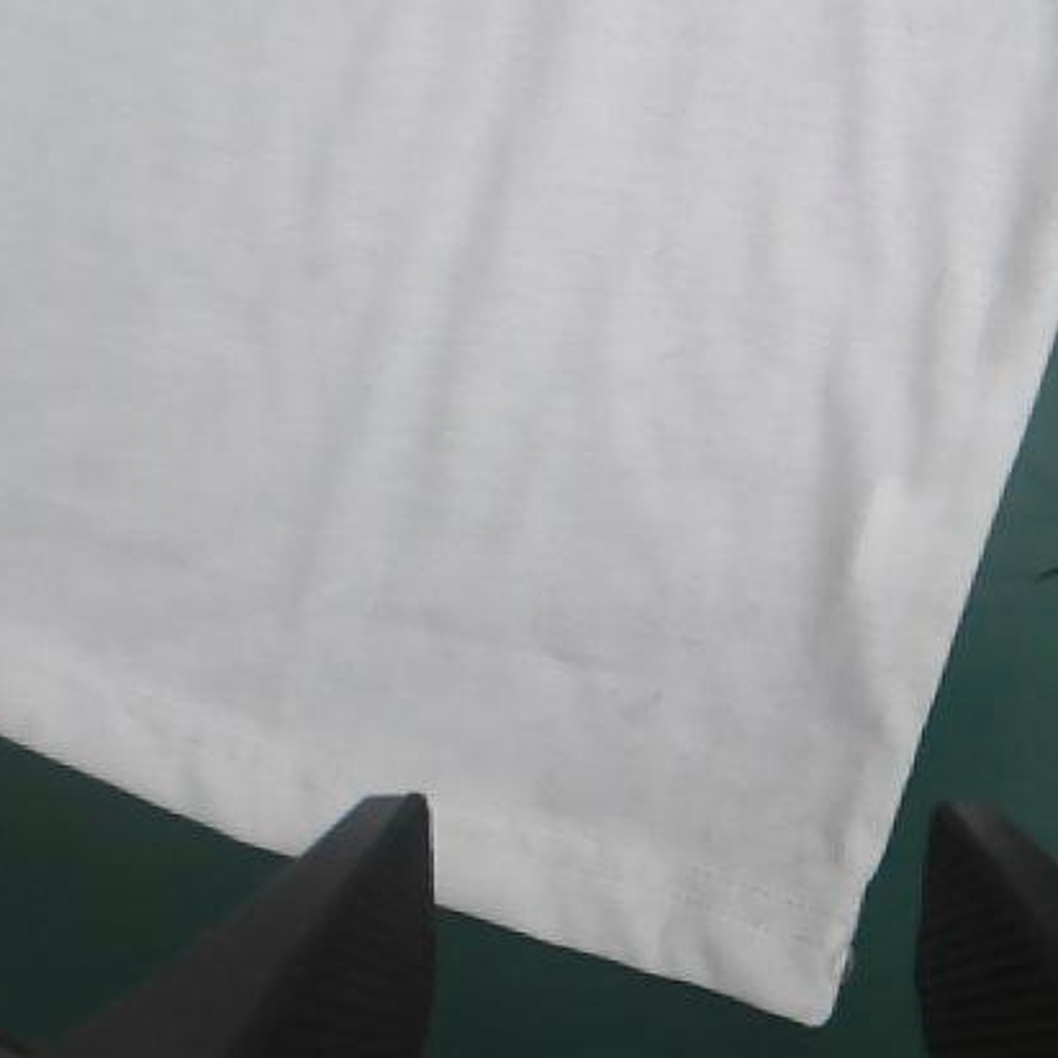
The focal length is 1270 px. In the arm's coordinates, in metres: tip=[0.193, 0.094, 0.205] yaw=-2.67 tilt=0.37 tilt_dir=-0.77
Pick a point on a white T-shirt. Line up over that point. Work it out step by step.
White T-shirt: pixel (486, 404)
Spot straight below the gripper: (745, 713)
Error right in the picture ≈ -0.053 m
Error up in the picture ≈ 0.059 m
Picture right, in the arm's axes = (cos(yaw), sin(yaw)) = (cos(-2.67), sin(-2.67)) = (-0.891, -0.454)
Picture up, in the arm's axes = (-sin(yaw), cos(yaw)) = (0.454, -0.891)
Move = error right * picture right + error up * picture up = -0.053 * (-0.891, -0.454) + 0.059 * (0.454, -0.891) = (0.074, -0.029) m
New position = tip + move = (0.193, 0.094) + (0.074, -0.029) = (0.267, 0.065) m
Length of the move = sqrt(0.074^2 + (-0.029)^2) = 0.079 m
Lined up to begin with (within 0.02 m)? 0.079 >= 0.02, so no
